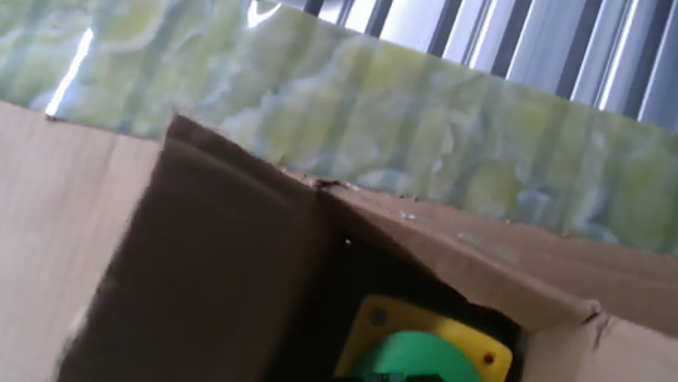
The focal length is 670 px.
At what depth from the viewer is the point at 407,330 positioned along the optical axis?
27.5 cm

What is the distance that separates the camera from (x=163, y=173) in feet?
0.635

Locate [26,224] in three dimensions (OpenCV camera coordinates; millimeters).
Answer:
(-170, 18, 385)

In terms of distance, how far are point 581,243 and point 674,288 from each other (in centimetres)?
5.3

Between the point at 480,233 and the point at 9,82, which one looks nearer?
the point at 480,233

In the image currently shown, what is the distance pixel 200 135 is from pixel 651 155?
26.9 centimetres

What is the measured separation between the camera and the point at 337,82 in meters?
0.391

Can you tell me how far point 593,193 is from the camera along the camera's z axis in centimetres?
36.2

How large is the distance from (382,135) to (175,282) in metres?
0.202

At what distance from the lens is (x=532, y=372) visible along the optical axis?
0.832 feet

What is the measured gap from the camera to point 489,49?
0.387 meters

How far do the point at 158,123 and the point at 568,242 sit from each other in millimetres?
239

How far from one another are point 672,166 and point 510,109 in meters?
0.095

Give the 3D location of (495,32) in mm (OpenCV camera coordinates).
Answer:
(91, -93, 389)

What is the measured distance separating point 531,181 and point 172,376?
0.230 metres

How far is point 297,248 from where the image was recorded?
23.4 centimetres

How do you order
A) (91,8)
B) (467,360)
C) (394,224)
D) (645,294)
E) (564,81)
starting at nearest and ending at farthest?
(394,224) → (467,360) → (645,294) → (564,81) → (91,8)

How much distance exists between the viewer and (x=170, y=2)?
41.1 centimetres

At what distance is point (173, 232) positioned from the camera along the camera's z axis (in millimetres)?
199

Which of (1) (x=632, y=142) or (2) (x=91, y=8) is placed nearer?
(1) (x=632, y=142)

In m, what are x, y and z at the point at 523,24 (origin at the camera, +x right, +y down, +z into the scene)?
(0.108, -0.097, 0.388)

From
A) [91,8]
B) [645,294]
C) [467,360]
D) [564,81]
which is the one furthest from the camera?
[91,8]

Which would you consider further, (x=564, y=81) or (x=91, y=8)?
(x=91, y=8)
